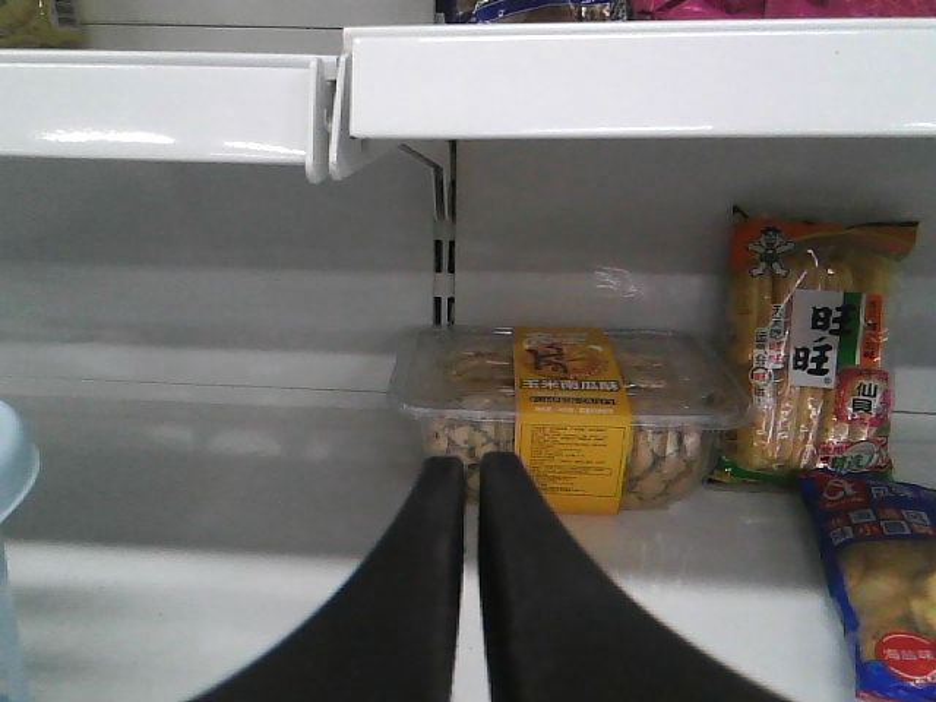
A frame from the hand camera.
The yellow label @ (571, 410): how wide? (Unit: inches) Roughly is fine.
About 3 in.
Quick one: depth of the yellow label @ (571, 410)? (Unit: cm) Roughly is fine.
About 45 cm from the camera.
